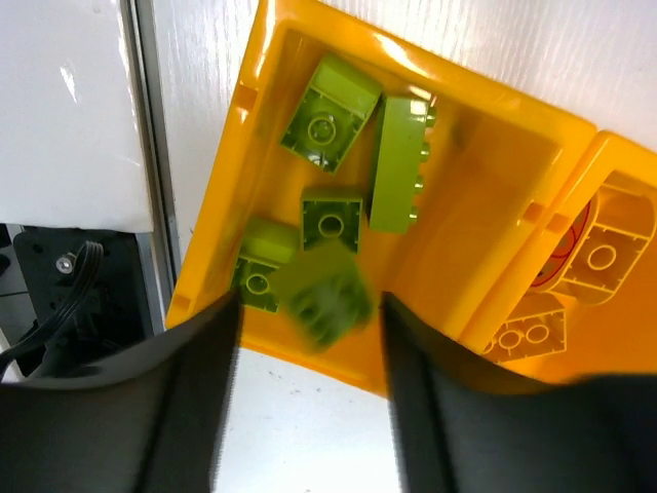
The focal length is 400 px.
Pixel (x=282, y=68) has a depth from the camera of 14.0 centimetres.
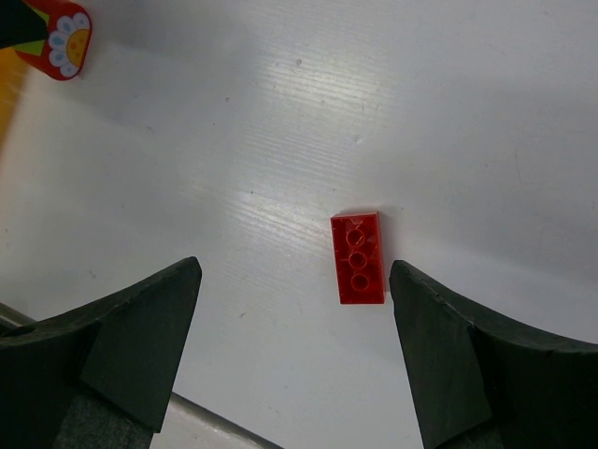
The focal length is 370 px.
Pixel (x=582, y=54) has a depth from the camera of 21.7 centimetres.
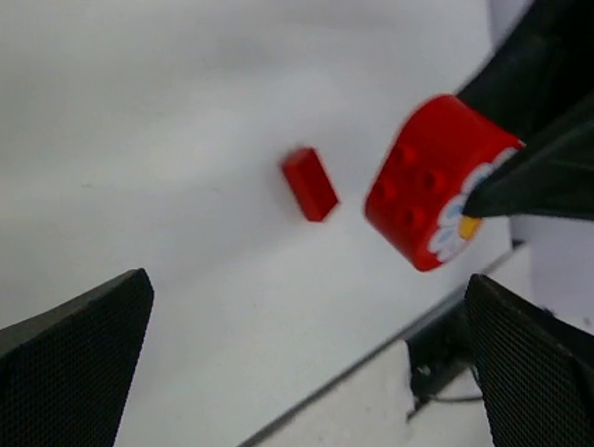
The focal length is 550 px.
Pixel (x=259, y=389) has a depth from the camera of 48.8 centimetres.
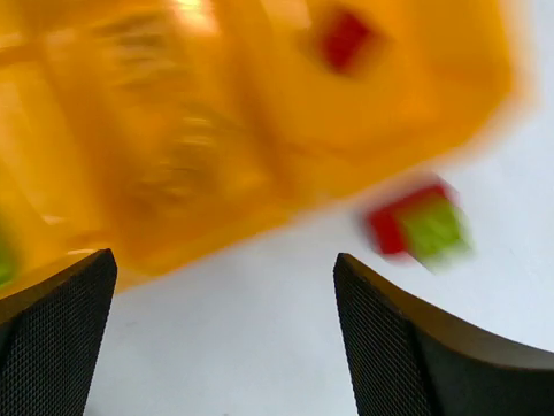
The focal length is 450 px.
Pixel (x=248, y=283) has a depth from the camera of 33.2 centimetres.
